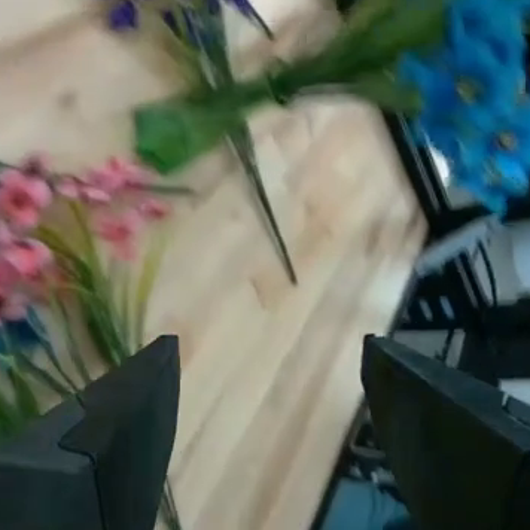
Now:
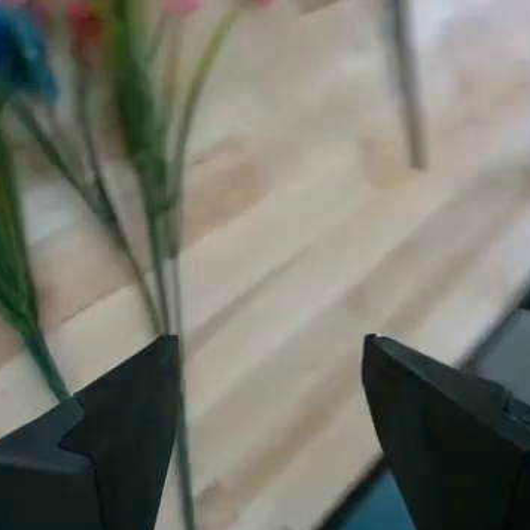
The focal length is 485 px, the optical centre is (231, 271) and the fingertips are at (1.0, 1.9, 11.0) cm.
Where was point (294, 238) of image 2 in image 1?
[225, 370]
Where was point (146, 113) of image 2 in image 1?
[115, 332]
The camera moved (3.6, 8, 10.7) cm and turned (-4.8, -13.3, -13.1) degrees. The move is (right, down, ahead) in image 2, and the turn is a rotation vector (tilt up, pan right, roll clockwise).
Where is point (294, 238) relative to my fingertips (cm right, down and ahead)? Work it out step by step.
In image 1: (225, 370)
Lens distortion: small
With the camera's turn undone = (225, 370) rotated by (4.8, 13.3, 13.1) degrees = (320, 339)
Parallax in y = 339 - 238 = 101 px
Pixels from centre = 339 - 271 = 68 px
Depth = (focal length · move down - pixels from centre · move ahead) / parallax = (485 · 8 - 68 · 10.7) / 101 = (3880 - 727.6) / 101 = 3152.4 / 101 = 31.2 cm
Right of the camera = (x - centre x) · depth / focal length = (294 - 231) · 31.2 / 485 = 4.1 cm
Down from the camera = (y - centre y) · depth / focal length = (238 - 271) · 31.2 / 485 = -2.1 cm
From the fingertips = (right, down, depth) - fingertips = (4.1, -2.1, 31.2) - (1.0, 1.9, 11.0) = (3.1, -4.0, 20.2) cm
Between the fingers? no
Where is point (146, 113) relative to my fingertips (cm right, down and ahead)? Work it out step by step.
In image 1: (115, 332)
Lens distortion: small
With the camera's turn undone = (115, 332) rotated by (4.8, 13.3, 13.1) degrees = (223, 276)
Parallax in y = 276 - 113 = 163 px
Pixels from centre = 276 - 271 = 5 px
Depth = (focal length · move down - pixels from centre · move ahead) / parallax = (485 · 8 - 5 · 10.7) / 163 = (3880 - 53.5) / 163 = 3826.5 / 163 = 23.5 cm
Right of the camera = (x - centre x) · depth / focal length = (146 - 231) · 23.5 / 485 = -4.1 cm
Down from the camera = (y - centre y) · depth / focal length = (113 - 271) · 23.5 / 485 = -7.7 cm
From the fingertips = (right, down, depth) - fingertips = (-4.1, -7.7, 23.5) - (1.0, 1.9, 11.0) = (-5.1, -9.6, 12.5) cm
Between the fingers? no
